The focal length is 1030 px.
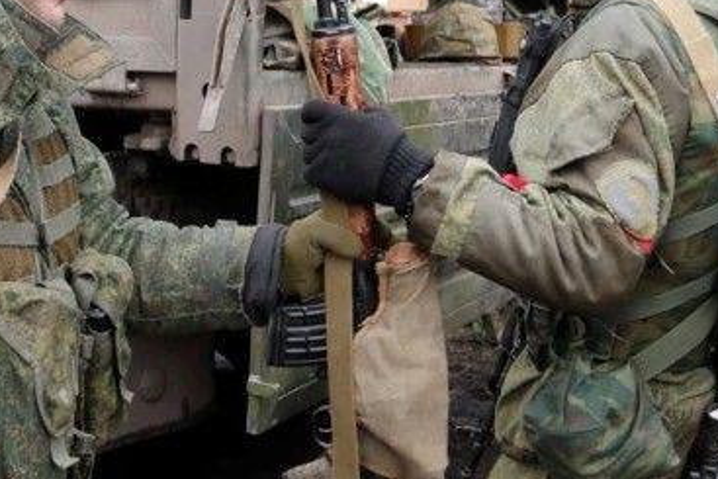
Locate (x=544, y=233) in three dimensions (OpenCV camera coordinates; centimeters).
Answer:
(30, -1, 165)

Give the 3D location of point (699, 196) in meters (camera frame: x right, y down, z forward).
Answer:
(0.62, -0.08, 1.82)

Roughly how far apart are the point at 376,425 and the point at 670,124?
72 centimetres

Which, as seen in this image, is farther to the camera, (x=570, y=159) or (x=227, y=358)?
(x=227, y=358)

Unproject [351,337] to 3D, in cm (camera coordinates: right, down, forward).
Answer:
(-1, 16, 176)

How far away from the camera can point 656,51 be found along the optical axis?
1711mm

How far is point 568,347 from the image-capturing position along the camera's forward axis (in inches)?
76.2

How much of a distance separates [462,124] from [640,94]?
1.58 metres

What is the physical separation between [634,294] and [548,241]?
0.33 metres

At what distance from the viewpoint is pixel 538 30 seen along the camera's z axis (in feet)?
7.57

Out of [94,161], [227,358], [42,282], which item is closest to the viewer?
[42,282]

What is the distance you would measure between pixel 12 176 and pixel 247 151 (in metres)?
1.09

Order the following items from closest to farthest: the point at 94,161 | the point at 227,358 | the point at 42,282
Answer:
the point at 42,282 < the point at 94,161 < the point at 227,358

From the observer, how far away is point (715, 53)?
174cm

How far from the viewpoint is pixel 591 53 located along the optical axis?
1.74 metres

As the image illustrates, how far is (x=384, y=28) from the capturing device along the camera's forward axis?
137 inches

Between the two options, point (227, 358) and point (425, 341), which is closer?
point (425, 341)

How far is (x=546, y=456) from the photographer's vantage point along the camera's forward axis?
1.89m

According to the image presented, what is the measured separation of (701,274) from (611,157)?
1.29 feet

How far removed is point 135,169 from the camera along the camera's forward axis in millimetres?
2961

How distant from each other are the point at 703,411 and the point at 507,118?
92 centimetres

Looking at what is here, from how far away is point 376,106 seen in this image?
5.90ft
